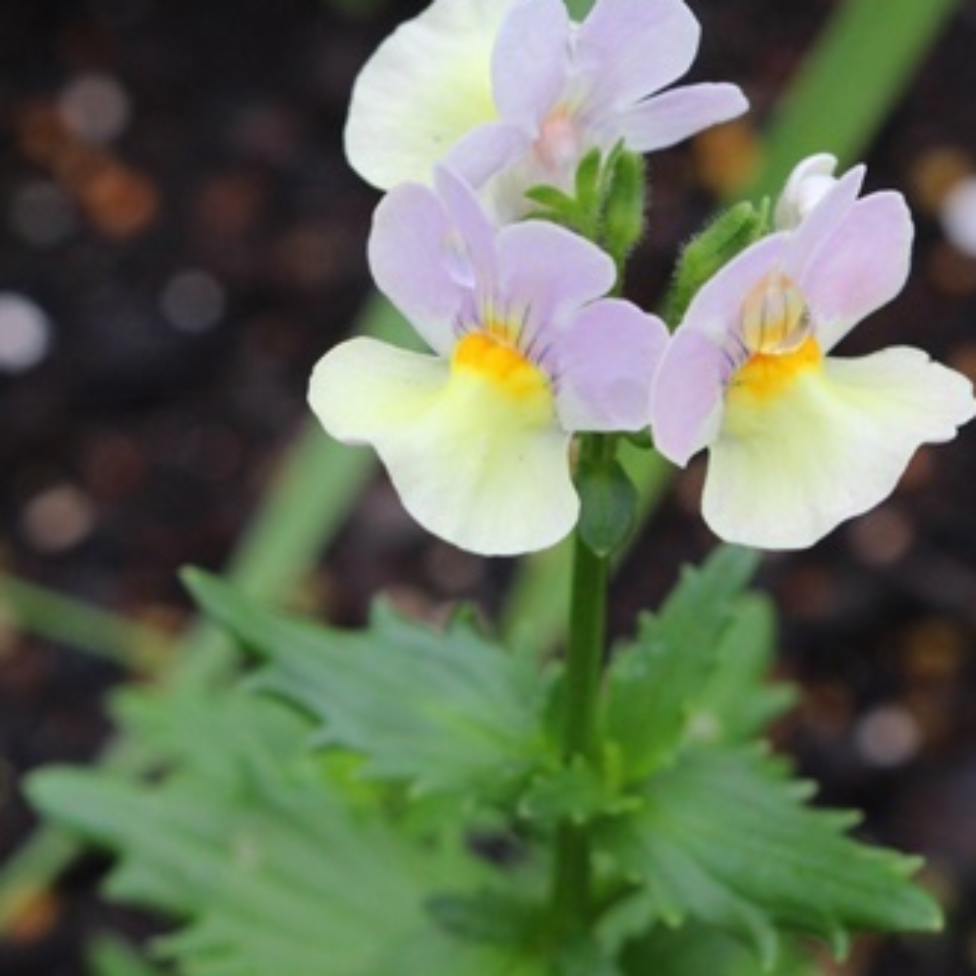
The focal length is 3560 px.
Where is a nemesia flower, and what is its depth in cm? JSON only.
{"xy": [791, 378], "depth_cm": 20.7}
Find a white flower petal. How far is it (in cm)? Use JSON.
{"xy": [455, 440], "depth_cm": 20.1}
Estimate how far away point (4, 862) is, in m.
0.332
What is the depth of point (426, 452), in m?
0.201
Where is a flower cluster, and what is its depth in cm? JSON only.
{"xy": [552, 305], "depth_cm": 20.2}
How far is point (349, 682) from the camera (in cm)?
23.8
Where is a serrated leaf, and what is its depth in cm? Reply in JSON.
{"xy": [255, 856], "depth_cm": 26.1}
